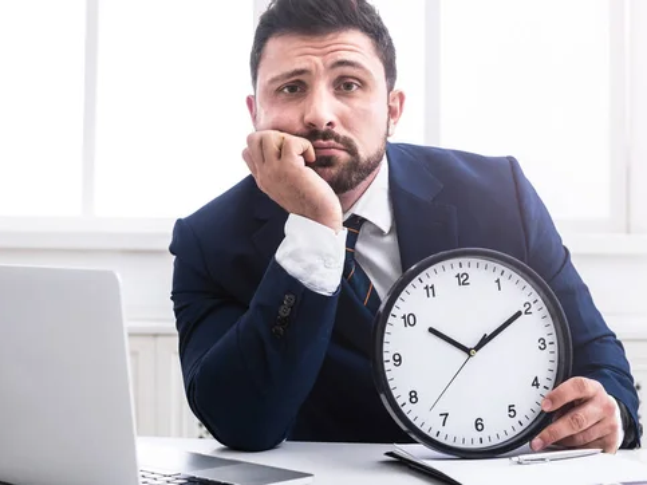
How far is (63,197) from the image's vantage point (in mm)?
3251

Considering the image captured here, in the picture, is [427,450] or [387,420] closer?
[427,450]

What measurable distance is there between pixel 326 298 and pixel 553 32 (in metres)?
2.08

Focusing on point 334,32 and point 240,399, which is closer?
point 240,399

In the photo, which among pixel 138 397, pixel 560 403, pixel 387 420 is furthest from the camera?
pixel 138 397

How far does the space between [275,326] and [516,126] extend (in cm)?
195

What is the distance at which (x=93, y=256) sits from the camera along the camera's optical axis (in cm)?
301

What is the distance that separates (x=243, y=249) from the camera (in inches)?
65.6

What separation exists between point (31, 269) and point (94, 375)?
0.15 m

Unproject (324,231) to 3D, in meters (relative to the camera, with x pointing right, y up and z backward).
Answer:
(0.00, 0.02, -1.37)

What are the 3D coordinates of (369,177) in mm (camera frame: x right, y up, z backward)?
(85, 121, -1740)

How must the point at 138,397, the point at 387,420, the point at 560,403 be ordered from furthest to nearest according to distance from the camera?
the point at 138,397, the point at 387,420, the point at 560,403

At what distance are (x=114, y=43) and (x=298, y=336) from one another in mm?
2127

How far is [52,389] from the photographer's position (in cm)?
107

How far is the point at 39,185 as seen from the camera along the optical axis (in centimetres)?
325

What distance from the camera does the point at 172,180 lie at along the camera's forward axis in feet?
10.5

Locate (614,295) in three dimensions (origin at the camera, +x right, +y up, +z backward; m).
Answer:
(0.91, -0.17, -2.94)

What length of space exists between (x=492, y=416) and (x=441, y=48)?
81.1 inches

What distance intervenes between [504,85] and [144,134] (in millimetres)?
1228

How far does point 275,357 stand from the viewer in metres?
1.38

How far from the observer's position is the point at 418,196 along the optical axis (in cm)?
173

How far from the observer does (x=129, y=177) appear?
3223 millimetres

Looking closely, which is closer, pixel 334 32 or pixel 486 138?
pixel 334 32
